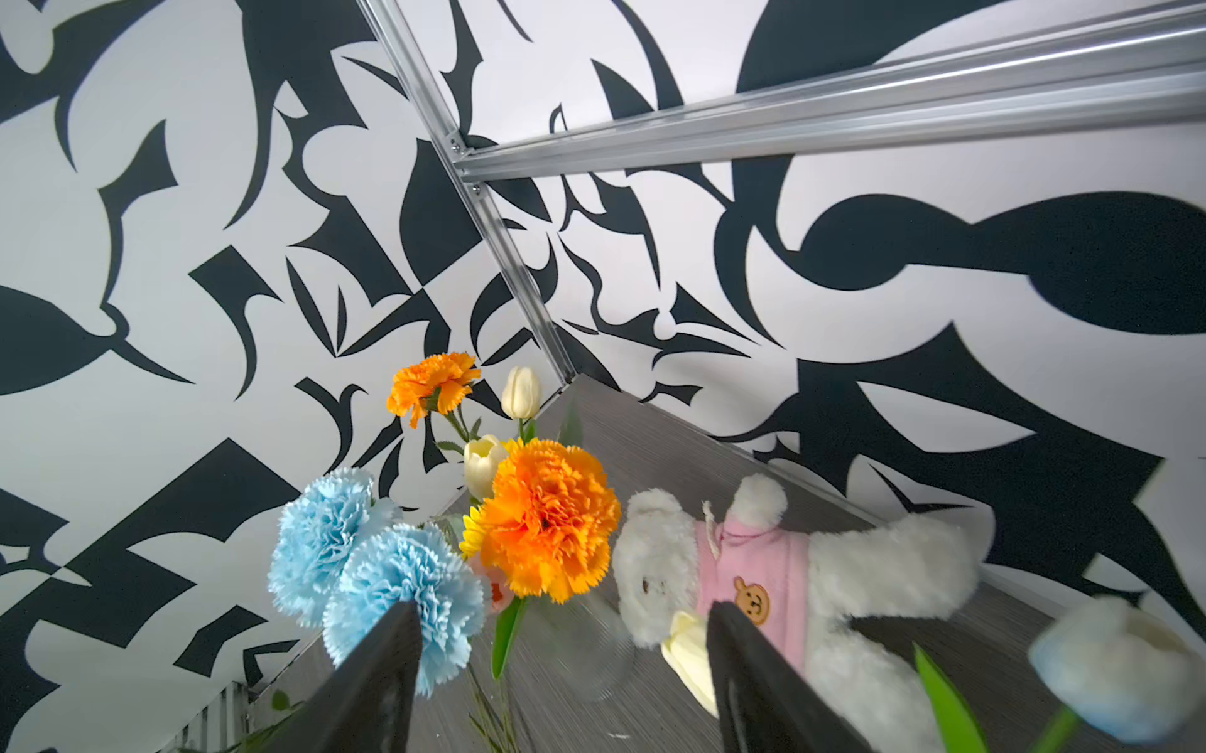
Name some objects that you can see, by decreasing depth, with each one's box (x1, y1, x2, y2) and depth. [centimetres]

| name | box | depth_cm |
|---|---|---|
| white teddy bear | [614, 475, 978, 753] | 36.1 |
| white tulip | [501, 366, 542, 420] | 36.1 |
| orange carnation flower | [387, 353, 481, 429] | 34.2 |
| white tulip | [464, 435, 508, 500] | 27.4 |
| blue carnation flower | [268, 468, 392, 628] | 21.6 |
| orange carnation flower | [460, 439, 621, 603] | 21.0 |
| blue carnation flower | [323, 524, 485, 697] | 19.5 |
| white tulip | [661, 611, 719, 716] | 19.4 |

